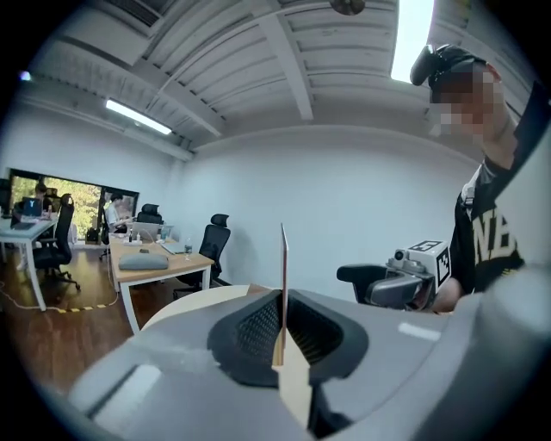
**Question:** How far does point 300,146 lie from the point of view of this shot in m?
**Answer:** 1.55

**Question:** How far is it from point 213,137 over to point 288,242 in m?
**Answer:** 2.42

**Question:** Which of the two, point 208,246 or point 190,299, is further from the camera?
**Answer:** point 208,246

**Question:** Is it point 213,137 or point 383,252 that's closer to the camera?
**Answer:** point 383,252

